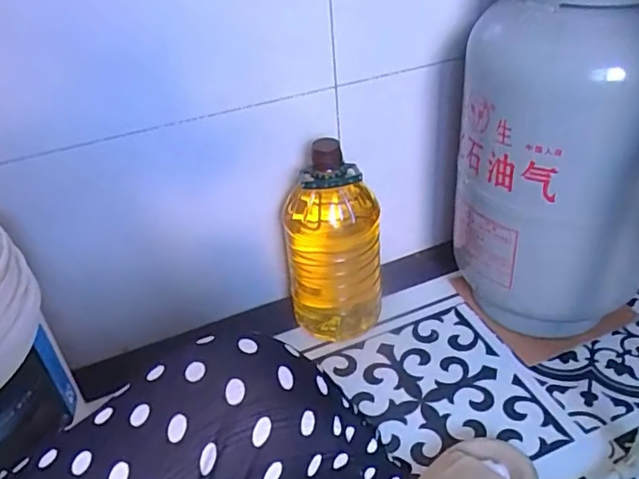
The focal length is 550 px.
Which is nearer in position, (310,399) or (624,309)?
(310,399)

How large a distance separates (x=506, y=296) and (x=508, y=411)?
17.7 centimetres

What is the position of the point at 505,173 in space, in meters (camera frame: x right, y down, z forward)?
(0.252, -0.089, 0.741)

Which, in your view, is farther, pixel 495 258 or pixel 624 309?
pixel 624 309

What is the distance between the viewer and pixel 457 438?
0.806m

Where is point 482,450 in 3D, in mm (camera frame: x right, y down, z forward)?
(221, 285, 740)

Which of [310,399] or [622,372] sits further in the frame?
[622,372]

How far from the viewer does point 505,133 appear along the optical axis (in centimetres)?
70.7

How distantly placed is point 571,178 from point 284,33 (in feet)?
1.317

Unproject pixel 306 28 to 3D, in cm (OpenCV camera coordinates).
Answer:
(-1.6, -27.0, 70.7)

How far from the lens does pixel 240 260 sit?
1.029m

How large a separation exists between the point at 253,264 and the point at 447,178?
1.550 feet

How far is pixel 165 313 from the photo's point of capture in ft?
3.529

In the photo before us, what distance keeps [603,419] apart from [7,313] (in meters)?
0.799

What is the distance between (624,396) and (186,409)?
746 millimetres

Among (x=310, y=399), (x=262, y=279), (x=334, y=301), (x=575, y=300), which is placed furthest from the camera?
(x=262, y=279)

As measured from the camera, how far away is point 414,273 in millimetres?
1081

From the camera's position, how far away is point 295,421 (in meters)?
0.352

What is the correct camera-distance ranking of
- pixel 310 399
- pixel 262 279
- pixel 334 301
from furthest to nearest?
pixel 262 279 → pixel 334 301 → pixel 310 399

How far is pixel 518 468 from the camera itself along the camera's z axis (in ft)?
2.323

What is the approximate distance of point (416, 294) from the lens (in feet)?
3.438

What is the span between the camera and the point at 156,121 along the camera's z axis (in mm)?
794

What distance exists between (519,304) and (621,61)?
0.396 meters
